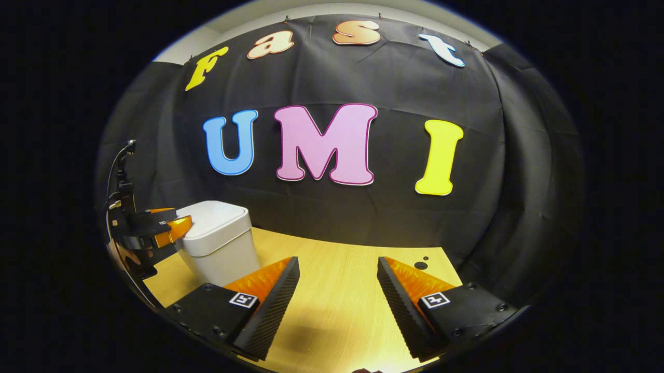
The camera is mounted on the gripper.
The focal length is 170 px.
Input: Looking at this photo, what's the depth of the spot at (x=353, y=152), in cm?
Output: 49.5 cm
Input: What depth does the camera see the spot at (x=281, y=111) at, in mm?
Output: 477 mm
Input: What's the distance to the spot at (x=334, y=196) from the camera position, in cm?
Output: 57.9 cm
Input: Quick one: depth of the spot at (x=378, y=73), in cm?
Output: 39.6 cm
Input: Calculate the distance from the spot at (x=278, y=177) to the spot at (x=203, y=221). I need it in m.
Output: 0.347 m
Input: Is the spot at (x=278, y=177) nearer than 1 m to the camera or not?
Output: yes
